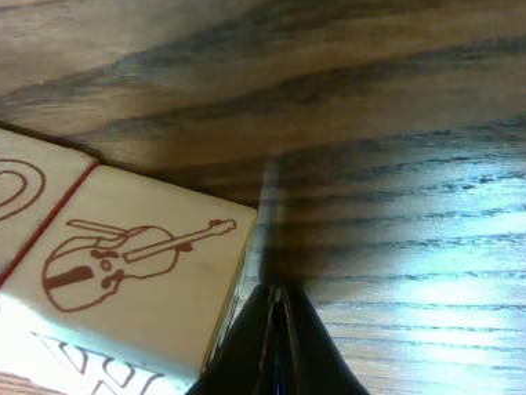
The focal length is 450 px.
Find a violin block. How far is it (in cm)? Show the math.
Position in the image: (120, 285)
Endpoints: (43, 234), (230, 304)
Size in pixels = sqrt((230 - 43)^2 + (304 - 234)^2) = 200 px
Physical size ≈ 3.1 cm
Distance = focal length * physical size / size in pixels = 450 * 3.1 / 200 = 7.0 cm
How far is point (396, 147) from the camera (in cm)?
6.6
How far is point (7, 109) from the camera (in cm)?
8.0
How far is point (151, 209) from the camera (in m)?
0.074
